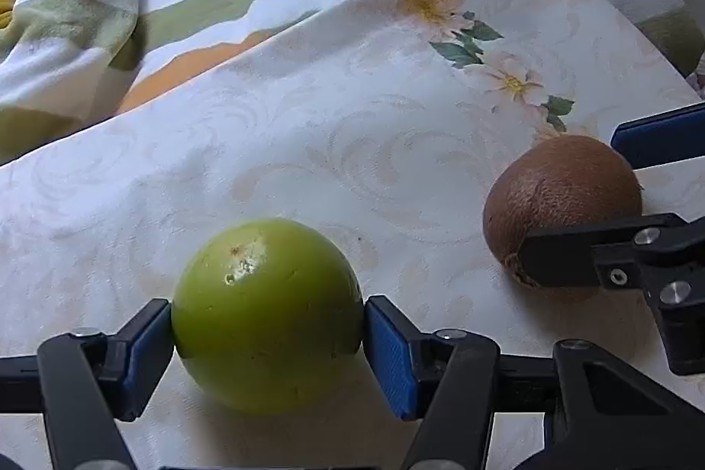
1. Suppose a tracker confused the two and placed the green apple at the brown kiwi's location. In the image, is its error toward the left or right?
Right
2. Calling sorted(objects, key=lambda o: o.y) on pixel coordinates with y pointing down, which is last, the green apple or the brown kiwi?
The green apple
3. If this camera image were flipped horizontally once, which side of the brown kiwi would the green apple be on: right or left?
Right
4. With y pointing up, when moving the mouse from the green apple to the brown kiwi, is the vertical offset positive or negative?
Positive
